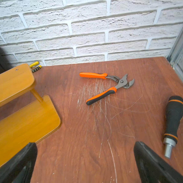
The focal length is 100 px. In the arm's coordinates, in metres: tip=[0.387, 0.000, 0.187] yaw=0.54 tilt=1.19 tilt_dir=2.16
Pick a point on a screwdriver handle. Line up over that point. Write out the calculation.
Screwdriver handle: pixel (174, 119)
Going straight down, the gripper lands at: (97, 171)
Gap right in the image ≈ 0.194 m
Gap up in the image ≈ 0.091 m
Image right, in the arm's axes = (cos(yaw), sin(yaw)) = (cos(0.54), sin(0.54)) = (0.858, 0.514)
Image up, in the arm's axes = (-sin(yaw), cos(yaw)) = (-0.514, 0.858)
Move = gap right × image right + gap up × image up = 0.194 × (0.858, 0.514) + 0.091 × (-0.514, 0.858) = (0.120, 0.178) m
Goal = tip + move = (0.387, 0.000) + (0.120, 0.178) = (0.507, 0.178) m
Distance to move = √(0.120² + 0.178²) = 0.215 m
Lined up already (within 0.02 m)? 0.215 ≥ 0.02, so no
